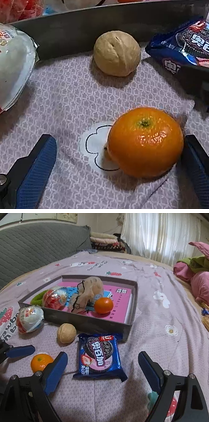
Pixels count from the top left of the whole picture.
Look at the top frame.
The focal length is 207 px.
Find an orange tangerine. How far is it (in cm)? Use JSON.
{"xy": [145, 141], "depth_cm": 9.4}
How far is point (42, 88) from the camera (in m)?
0.134
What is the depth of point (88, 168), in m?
0.105
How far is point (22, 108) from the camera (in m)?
0.123
